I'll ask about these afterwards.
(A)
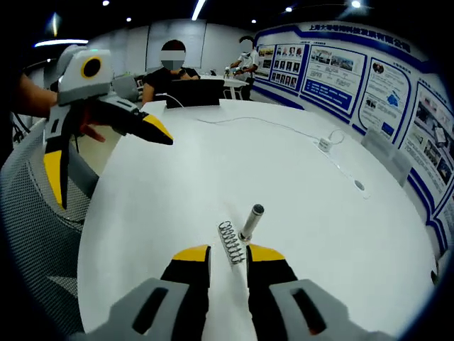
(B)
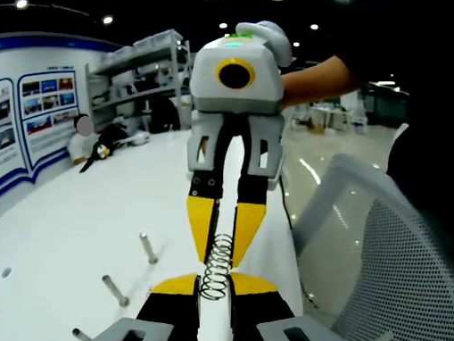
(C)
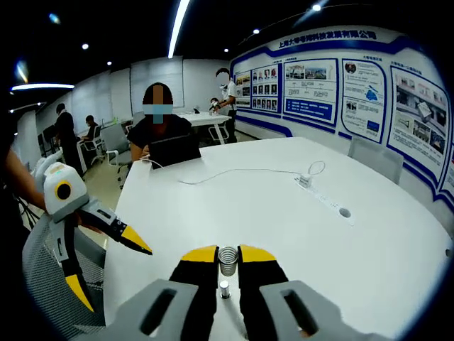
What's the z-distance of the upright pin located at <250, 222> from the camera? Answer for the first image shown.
about 144 millimeters

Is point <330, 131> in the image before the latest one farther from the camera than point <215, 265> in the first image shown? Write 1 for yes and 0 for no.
1

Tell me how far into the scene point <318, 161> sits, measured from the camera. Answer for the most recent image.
about 648 millimeters

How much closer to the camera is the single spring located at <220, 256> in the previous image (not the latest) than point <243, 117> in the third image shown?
3947 millimeters

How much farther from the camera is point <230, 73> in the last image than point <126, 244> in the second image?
3701 millimeters

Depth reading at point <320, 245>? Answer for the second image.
about 258 millimeters

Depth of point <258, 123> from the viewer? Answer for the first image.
about 483 millimeters

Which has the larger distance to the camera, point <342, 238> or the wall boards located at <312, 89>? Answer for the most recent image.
the wall boards located at <312, 89>

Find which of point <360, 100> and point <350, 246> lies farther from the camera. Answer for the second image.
point <360, 100>

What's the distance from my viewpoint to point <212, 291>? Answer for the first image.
about 116 millimeters

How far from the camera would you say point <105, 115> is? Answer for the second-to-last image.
about 2454 millimeters

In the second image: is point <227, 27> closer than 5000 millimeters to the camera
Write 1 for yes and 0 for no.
1

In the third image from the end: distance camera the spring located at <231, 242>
about 159 millimeters

